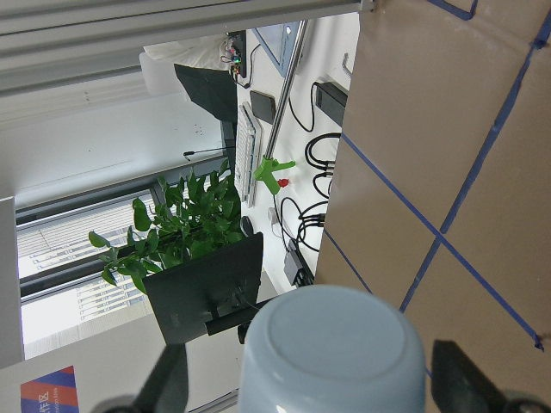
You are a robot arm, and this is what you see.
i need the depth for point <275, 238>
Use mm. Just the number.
1395
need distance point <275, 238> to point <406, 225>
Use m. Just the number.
0.850
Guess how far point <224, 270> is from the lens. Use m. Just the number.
1.055
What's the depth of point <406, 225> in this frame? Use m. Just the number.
0.571
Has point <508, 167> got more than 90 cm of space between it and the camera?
No
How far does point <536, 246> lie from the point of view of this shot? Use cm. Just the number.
39.1
